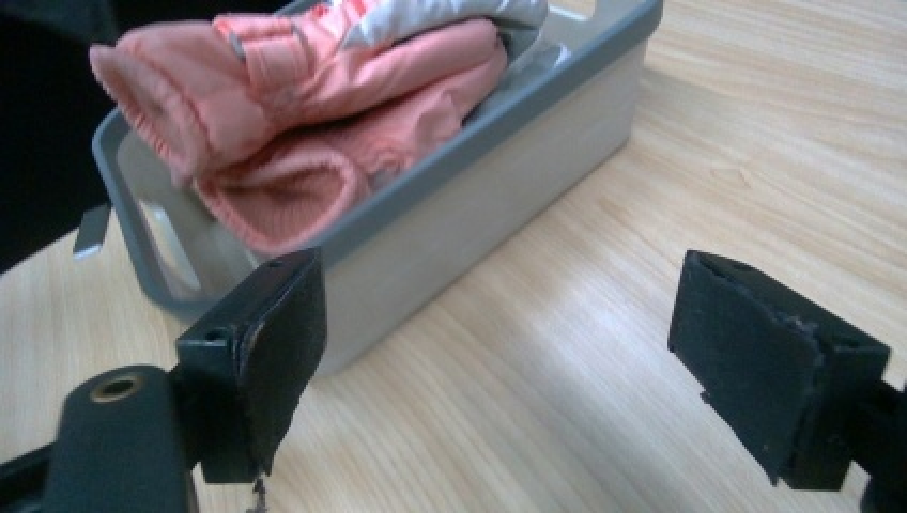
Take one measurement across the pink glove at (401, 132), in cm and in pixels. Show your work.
Actual size ~ 14.3 cm
Opposite edges: (225, 225), (498, 82)
Size in pixels = sqrt((498 - 225)**2 + (225 - 82)**2) = 308 px
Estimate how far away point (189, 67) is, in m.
0.159
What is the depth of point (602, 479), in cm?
17.9
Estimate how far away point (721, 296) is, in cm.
8.0
